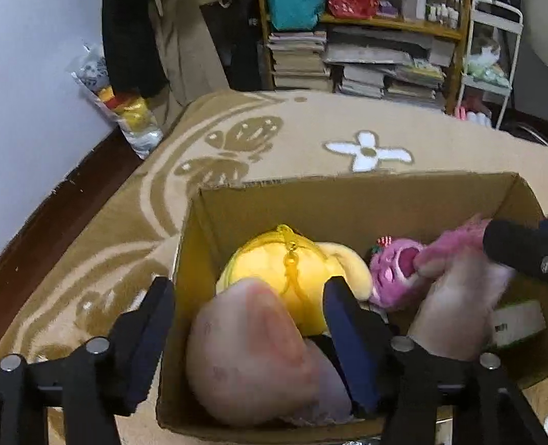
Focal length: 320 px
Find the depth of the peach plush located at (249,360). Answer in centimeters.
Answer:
about 13.7 centimeters
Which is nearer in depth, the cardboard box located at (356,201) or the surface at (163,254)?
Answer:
the cardboard box located at (356,201)
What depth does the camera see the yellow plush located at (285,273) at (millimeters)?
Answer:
about 197 millimeters
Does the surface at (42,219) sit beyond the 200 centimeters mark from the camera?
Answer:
nope
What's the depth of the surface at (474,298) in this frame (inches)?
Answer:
about 6.1 inches
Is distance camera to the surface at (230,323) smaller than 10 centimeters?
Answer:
nope
